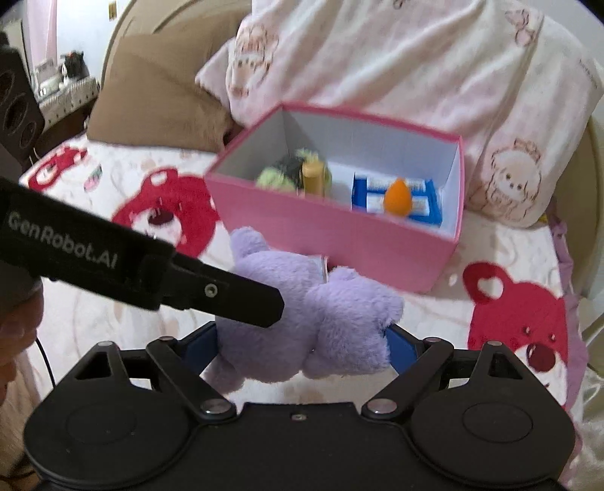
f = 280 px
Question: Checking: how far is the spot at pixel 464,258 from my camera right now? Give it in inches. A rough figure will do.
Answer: 13 inches.

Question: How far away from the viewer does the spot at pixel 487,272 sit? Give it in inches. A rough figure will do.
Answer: 12 inches.

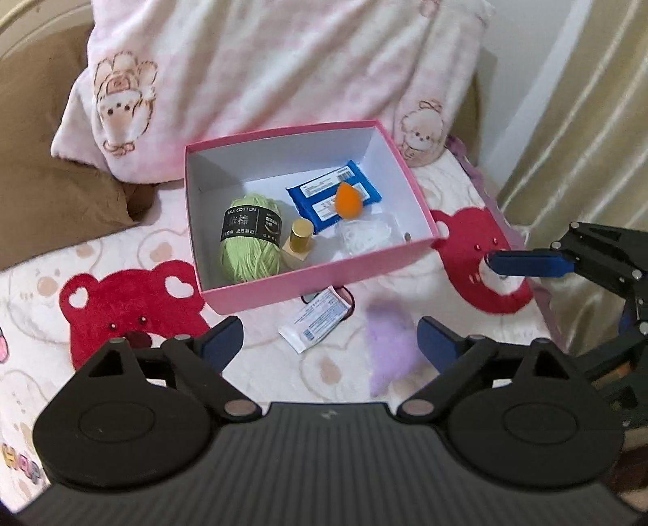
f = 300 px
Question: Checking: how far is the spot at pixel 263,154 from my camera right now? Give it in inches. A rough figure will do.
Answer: 16 inches.

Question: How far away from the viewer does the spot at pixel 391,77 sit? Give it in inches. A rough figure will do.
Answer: 15 inches.

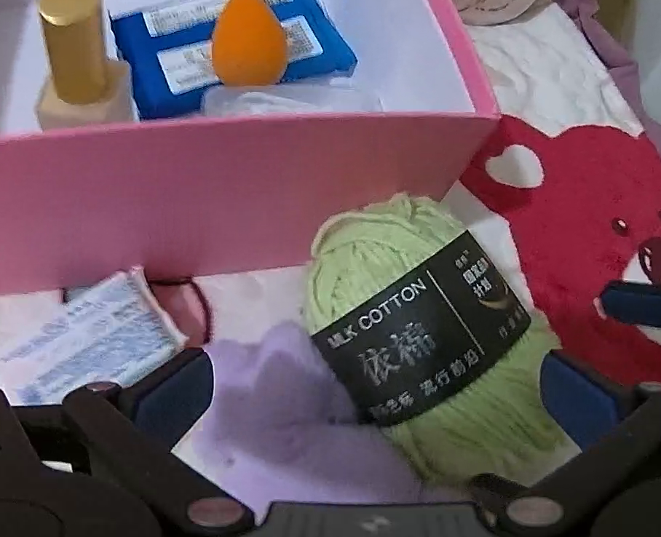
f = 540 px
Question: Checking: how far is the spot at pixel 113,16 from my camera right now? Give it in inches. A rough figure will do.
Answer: 12 inches.

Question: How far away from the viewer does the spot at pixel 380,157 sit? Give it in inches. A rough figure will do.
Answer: 7 inches.

